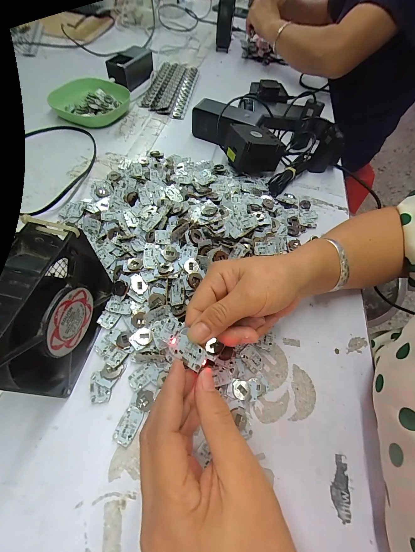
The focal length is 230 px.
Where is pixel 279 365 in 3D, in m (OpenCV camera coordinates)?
(0.079, 0.098, 0.253)

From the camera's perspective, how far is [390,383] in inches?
7.62

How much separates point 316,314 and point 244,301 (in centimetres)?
15.2

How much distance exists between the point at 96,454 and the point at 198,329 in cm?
14.8

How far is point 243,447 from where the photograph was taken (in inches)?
5.65

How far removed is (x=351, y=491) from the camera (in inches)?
7.97

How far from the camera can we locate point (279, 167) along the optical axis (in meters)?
0.435

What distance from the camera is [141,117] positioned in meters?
0.504

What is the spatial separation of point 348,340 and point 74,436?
0.303 metres

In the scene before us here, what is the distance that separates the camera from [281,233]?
33.2 cm

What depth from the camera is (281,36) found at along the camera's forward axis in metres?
0.555

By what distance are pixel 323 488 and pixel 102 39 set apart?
1270 mm

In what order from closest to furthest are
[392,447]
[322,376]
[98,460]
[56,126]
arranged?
[392,447]
[98,460]
[322,376]
[56,126]

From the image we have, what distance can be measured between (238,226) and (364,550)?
0.320 metres

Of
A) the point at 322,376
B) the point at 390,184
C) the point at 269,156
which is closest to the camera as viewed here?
the point at 322,376

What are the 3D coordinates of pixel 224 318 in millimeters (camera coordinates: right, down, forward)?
(13, 33, 182)

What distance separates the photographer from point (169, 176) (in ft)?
1.231

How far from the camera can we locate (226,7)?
79.9cm

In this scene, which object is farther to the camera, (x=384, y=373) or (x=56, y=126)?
(x=56, y=126)

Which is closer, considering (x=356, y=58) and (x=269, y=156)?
(x=269, y=156)

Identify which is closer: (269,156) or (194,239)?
(194,239)

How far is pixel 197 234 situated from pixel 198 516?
24.4cm

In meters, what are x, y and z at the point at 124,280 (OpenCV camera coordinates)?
(-0.094, 0.006, 0.262)
